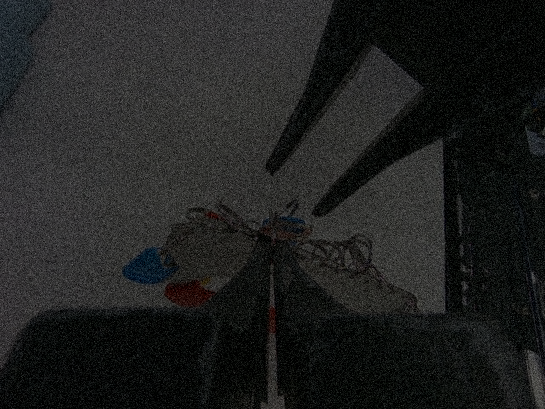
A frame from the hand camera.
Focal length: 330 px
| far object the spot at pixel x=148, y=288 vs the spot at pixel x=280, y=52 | the spot at pixel x=280, y=52 |
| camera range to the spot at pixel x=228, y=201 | 283 mm |
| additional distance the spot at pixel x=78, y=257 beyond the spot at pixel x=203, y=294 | 65 mm |
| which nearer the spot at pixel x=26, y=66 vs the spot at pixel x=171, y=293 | the spot at pixel x=171, y=293 |
